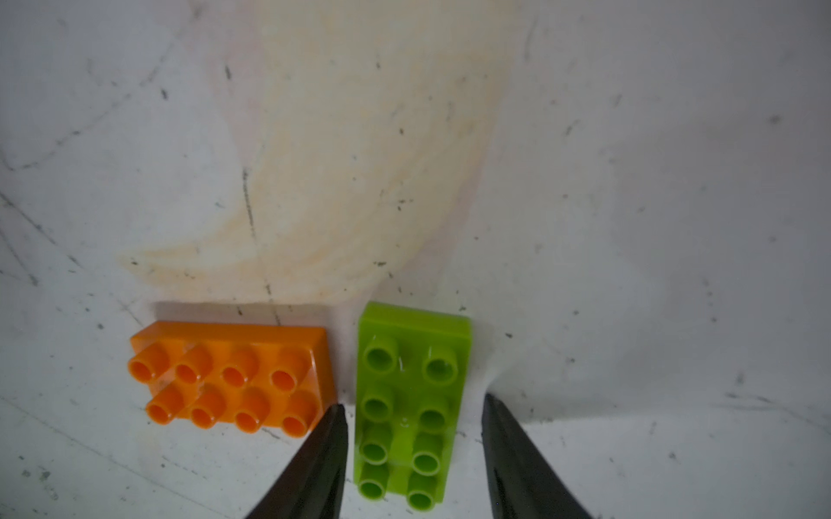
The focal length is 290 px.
Pick whichever of the long orange brick at column 233, row 377 and the long green brick at column 413, row 355 is closer to the fingertips. Tell me briefly.
Closer one's the long green brick.
